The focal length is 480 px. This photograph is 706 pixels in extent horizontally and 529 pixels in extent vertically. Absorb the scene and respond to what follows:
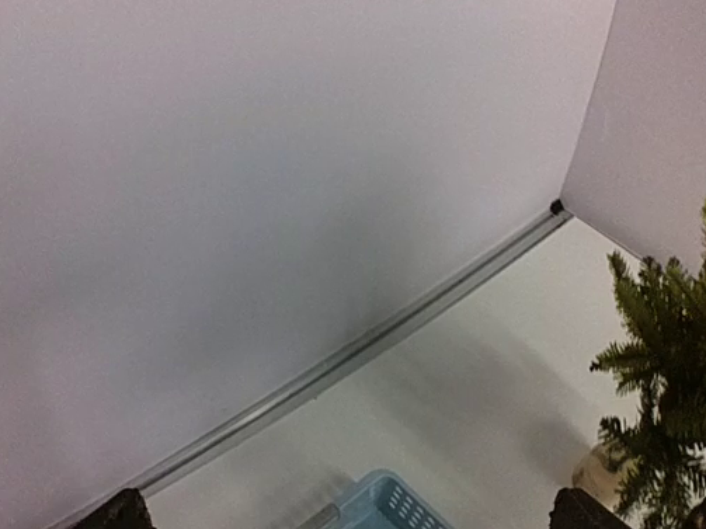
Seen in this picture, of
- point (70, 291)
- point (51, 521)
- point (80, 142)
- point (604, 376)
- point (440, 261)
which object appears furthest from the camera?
point (440, 261)

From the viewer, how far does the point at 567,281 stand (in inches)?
29.55

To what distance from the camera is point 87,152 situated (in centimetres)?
28.4

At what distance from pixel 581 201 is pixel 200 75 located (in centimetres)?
81.1

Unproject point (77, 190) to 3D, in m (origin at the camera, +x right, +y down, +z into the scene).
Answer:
(-0.191, -0.053, 0.293)

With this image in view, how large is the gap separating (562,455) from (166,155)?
0.546 metres

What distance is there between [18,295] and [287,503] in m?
0.353

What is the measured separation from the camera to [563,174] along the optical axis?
88.3 centimetres

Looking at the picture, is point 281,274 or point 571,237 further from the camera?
point 571,237

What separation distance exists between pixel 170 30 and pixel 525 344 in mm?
595

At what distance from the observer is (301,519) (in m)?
0.469

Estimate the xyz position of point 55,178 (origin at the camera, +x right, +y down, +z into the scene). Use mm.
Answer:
(-200, -59, 277)

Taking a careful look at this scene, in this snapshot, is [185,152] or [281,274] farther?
[281,274]

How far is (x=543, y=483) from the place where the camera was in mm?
499

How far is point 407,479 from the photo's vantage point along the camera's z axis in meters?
0.509

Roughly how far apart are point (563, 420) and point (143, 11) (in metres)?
0.627

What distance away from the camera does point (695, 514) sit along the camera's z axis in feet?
0.535

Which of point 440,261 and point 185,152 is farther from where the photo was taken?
point 440,261

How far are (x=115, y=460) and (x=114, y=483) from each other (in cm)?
4.7

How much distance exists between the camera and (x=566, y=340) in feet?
2.164

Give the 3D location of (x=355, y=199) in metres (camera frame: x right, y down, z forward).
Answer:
(0.003, -0.068, 0.505)

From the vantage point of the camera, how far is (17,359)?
319 mm

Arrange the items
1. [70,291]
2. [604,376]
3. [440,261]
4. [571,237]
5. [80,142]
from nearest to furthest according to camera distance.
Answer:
[80,142] → [70,291] → [604,376] → [440,261] → [571,237]
